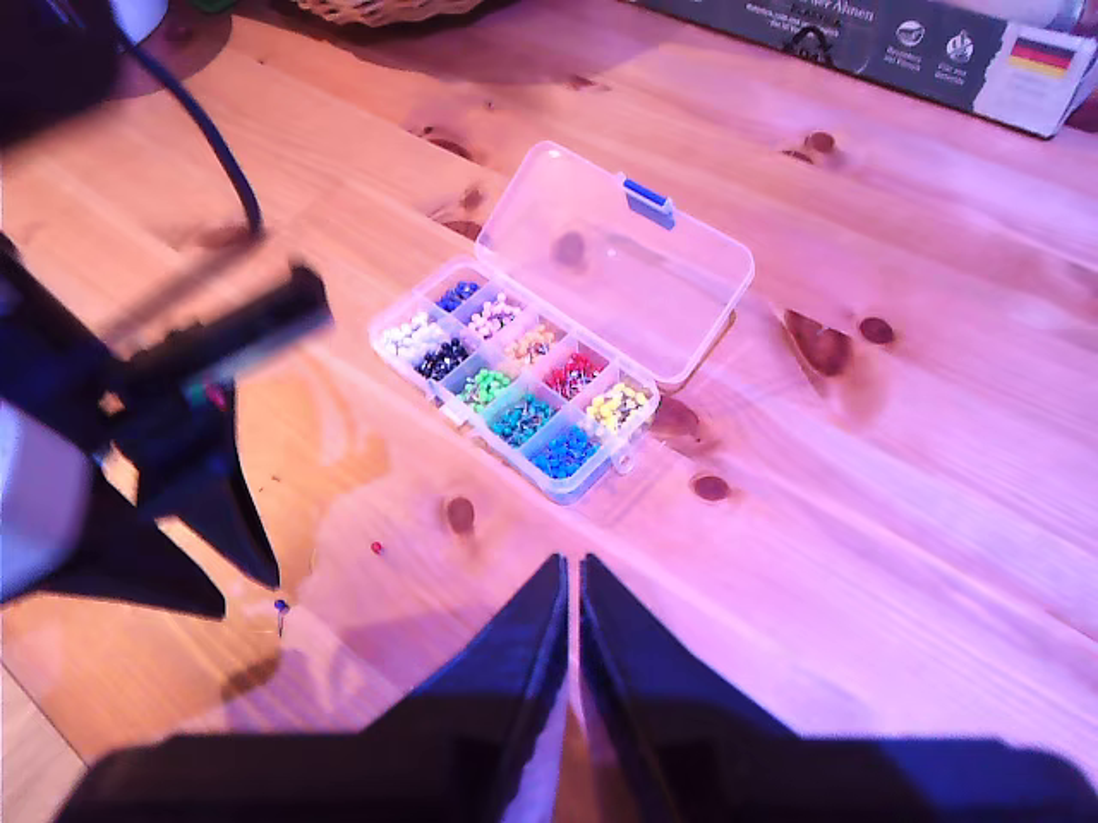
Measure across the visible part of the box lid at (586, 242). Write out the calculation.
Actual span ~ 12.5 cm
Opposite edges: (506, 192), (723, 327)
Apparent span = sqrt((723 - 506)**2 + (327 - 192)**2) = 256 px
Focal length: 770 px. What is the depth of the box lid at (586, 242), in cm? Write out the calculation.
Depth = focal length * actual span / apparent span = 770 * 12.5 / 256 = 37.6 cm
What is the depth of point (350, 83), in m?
0.488
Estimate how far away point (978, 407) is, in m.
0.320
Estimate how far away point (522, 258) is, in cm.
39.2
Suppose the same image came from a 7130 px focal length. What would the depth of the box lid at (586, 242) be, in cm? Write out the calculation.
Depth = focal length * actual span / apparent span = 7130 * 12.5 / 256 = 348.1 cm
